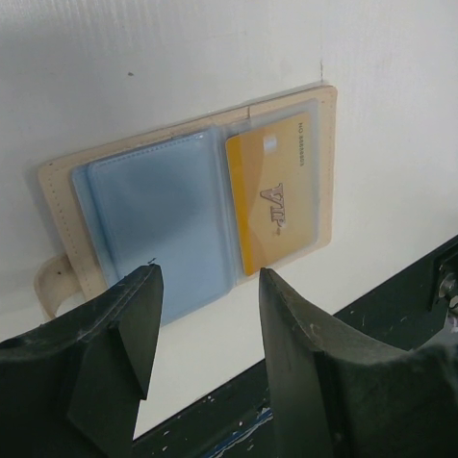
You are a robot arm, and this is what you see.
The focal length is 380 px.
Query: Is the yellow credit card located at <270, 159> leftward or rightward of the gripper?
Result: right
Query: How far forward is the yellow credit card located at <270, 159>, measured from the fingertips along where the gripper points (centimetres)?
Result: 7.7 centimetres or so.
